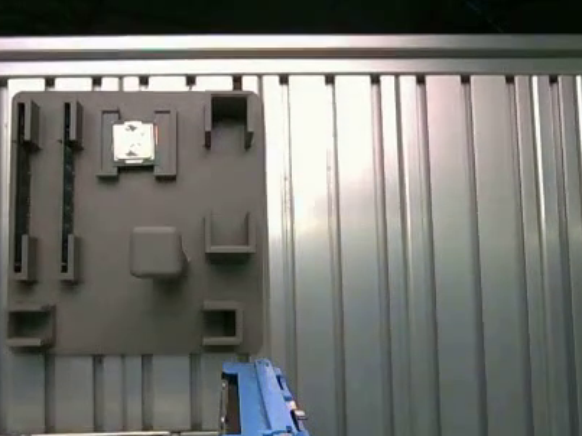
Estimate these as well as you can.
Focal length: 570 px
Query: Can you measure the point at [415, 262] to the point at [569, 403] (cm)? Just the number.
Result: 17.8
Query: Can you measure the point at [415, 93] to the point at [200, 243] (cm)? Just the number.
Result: 22.8
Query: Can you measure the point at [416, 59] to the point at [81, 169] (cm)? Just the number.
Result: 30.3
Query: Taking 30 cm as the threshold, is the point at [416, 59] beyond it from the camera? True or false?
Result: true
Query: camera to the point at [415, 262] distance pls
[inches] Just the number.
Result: 19.5
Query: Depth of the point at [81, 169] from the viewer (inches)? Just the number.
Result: 18.1
